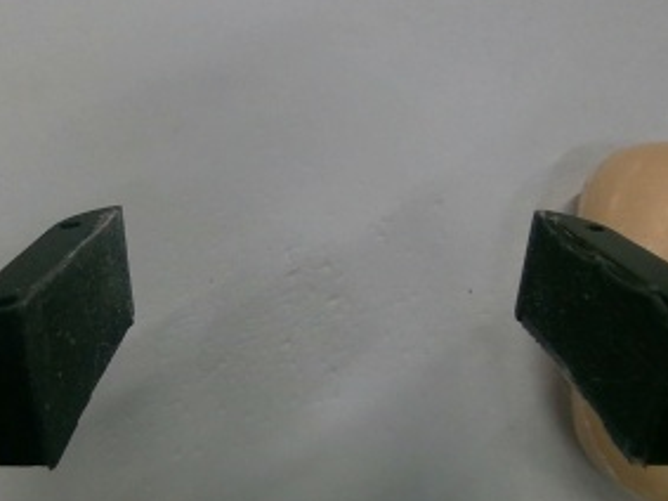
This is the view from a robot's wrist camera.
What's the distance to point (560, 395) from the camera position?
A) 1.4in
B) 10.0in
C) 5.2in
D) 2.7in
C
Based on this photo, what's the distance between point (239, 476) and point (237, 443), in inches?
0.3in
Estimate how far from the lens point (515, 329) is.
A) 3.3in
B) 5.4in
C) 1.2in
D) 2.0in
B
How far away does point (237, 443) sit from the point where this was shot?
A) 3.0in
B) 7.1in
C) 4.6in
C
